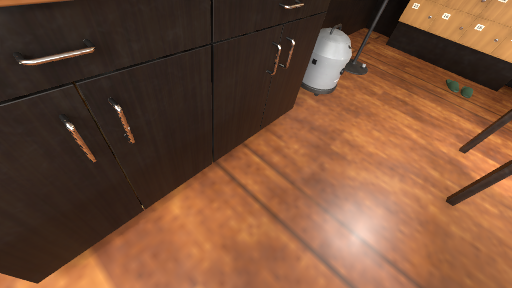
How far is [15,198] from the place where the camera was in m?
0.467

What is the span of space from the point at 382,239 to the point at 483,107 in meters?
2.056

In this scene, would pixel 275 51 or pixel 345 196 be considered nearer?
pixel 275 51

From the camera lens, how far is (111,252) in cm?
82.2

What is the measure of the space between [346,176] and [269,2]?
976 millimetres

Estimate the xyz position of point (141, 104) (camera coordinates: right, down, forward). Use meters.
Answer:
(-0.302, -0.104, 0.563)

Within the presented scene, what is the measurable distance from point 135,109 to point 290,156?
90.5 centimetres

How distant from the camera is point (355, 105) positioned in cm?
174.8

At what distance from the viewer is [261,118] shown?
1169 mm

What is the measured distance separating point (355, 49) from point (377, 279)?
8.053 feet

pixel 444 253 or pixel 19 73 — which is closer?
pixel 19 73

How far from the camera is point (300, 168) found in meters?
1.230

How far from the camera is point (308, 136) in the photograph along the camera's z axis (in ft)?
4.655

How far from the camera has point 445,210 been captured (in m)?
1.186

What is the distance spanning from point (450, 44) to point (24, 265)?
143.83 inches

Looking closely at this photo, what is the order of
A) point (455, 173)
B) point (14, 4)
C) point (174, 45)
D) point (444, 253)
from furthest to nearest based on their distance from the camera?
1. point (455, 173)
2. point (444, 253)
3. point (174, 45)
4. point (14, 4)

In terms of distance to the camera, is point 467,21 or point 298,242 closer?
point 298,242

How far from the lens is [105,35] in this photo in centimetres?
41.6

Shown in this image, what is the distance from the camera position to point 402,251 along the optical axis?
995mm

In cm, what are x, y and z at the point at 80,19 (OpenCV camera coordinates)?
(-30.8, -21.9, 37.5)

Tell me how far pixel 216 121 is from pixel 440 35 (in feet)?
9.616

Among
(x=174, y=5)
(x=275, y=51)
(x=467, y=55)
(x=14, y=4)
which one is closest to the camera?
(x=14, y=4)

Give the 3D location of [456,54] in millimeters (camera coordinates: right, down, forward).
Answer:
(2259, -1008, 2406)
